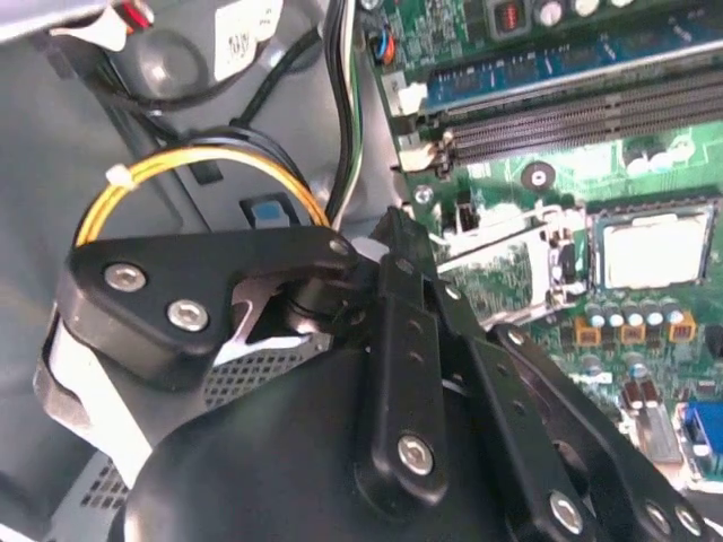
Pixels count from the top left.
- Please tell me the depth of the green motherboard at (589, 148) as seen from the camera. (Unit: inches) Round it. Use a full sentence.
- Seen from the camera, the green motherboard at (589, 148) lies at a depth of 6 inches.
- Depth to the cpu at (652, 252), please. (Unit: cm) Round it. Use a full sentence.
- From the viewpoint of this photo, the cpu at (652, 252) is 17 centimetres away.
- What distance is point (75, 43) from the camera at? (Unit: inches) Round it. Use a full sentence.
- Point (75, 43) sits 4 inches from the camera.
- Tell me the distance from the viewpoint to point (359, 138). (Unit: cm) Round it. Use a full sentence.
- The camera is separated from point (359, 138) by 16 centimetres.
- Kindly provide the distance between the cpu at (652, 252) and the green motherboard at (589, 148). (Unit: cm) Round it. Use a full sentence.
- The actual distance between the cpu at (652, 252) and the green motherboard at (589, 148) is close to 5 centimetres.
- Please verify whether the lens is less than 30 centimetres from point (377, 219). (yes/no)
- yes
